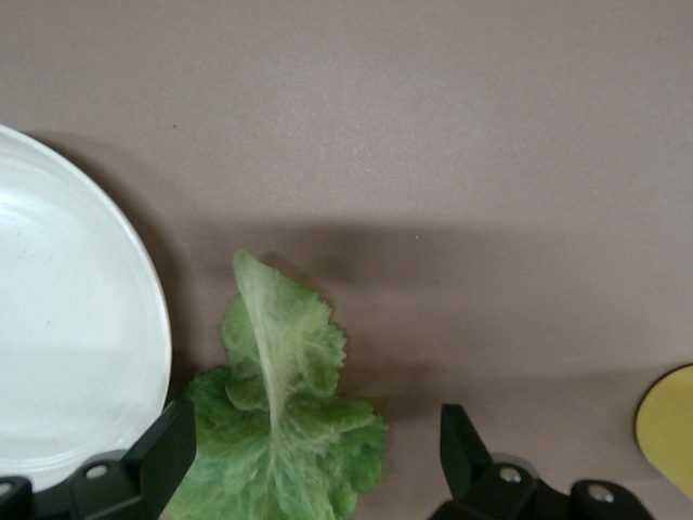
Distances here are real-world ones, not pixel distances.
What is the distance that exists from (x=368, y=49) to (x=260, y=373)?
0.163 meters

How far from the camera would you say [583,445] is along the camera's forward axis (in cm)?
22.2

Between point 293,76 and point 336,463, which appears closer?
point 293,76

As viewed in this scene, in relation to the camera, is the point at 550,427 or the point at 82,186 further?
the point at 550,427

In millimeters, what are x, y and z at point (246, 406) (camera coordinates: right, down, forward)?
(-50, 71, 204)

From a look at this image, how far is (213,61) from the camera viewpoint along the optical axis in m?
0.194

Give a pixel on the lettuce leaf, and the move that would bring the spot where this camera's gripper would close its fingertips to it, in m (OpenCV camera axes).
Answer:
(284, 442), offset (-0.021, 0.029, 0.042)

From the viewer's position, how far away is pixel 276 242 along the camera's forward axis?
8.13 inches

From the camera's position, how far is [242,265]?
0.198 meters

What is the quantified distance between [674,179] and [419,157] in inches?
4.84

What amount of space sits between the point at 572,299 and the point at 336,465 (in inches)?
5.77

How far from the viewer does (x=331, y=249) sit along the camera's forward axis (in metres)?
0.207

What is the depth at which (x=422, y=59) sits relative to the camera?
0.631ft

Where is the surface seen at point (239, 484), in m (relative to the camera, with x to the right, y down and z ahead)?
(-0.054, 0.110, 0.205)

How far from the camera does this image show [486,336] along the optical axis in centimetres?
21.3

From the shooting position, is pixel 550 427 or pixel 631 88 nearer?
pixel 631 88

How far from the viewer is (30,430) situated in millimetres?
218

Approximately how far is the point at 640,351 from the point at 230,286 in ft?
0.696
